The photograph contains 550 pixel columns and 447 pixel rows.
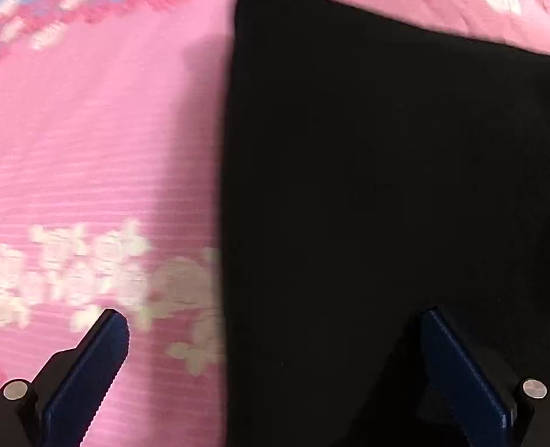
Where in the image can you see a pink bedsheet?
(65,145)

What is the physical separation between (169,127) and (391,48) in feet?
0.423

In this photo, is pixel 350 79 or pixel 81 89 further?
pixel 81 89

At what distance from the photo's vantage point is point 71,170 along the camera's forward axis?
198mm

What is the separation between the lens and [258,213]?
12.3cm

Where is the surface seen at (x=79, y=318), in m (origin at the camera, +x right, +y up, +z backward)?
(-0.104, -0.051, -0.169)

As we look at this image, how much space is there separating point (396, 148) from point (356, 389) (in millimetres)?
83

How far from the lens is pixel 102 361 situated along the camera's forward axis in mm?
93

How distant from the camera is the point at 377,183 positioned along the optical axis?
0.392 feet

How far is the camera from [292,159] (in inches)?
4.94

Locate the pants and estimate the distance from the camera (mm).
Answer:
(464, 193), 115 mm

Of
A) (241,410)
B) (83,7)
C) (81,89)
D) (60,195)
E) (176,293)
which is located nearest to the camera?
(241,410)

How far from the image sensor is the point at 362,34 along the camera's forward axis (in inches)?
5.25

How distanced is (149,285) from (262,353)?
8.4 centimetres

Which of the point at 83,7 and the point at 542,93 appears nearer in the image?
the point at 542,93

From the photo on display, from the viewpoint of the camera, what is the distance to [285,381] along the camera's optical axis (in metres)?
0.110

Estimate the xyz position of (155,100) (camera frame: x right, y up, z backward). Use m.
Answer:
(-0.074, 0.076, -0.206)

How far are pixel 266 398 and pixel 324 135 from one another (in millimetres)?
93

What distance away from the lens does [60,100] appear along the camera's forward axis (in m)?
0.219
